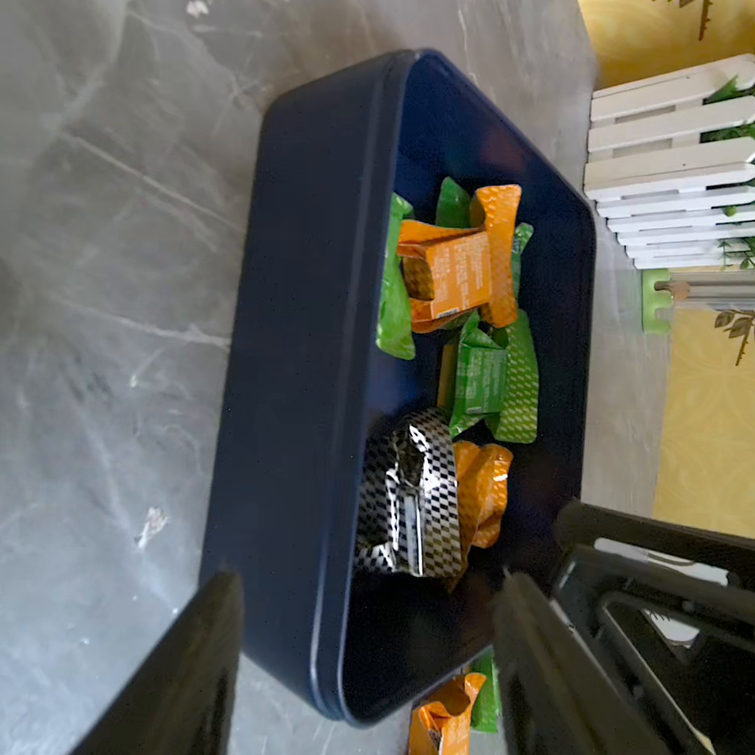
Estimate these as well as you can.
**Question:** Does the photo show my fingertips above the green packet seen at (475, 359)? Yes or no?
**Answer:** No.

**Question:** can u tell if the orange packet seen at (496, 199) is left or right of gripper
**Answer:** Right, no doubt.

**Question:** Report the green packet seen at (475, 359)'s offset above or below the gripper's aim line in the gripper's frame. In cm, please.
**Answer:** Move the gripper 5.0 centimeters down.

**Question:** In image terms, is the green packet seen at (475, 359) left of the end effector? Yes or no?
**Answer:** no

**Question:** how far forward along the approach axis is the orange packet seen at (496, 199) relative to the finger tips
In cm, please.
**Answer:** About 19.0 centimeters.

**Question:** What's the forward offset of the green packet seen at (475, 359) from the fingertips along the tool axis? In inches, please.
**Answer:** 6.3 inches from the fingertips.

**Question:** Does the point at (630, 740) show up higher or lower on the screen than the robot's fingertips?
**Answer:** The point at (630, 740) is lower in the image.

